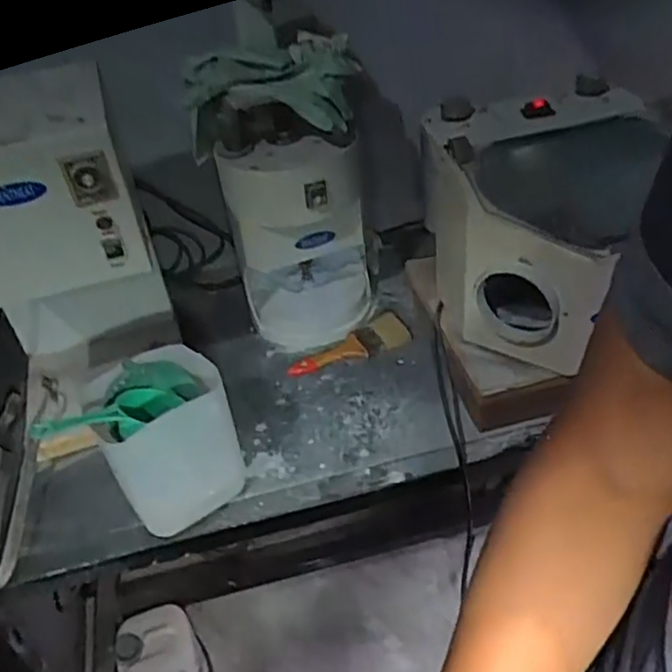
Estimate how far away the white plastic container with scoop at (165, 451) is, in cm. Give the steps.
Edges: (132, 357), (211, 513)
Physical size ≈ 21.6 cm
Size in the image = √((211 − 132)² + (513 − 357)²) = 175 px
Focal length ≈ 670 px
Distance from the camera = focal length × physical size ÷ size in the image = 670 × 21.6 ÷ 175 = 82.7 cm
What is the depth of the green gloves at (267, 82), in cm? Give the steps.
Edges: (185, 104), (360, 67)
Physical size ≈ 25.0 cm
Size in the image = √((360 − 185)² + (104 − 67)²) = 179 px
Distance from the camera = focal length × physical size ÷ size in the image = 670 × 25.0 ÷ 179 = 93.6 cm
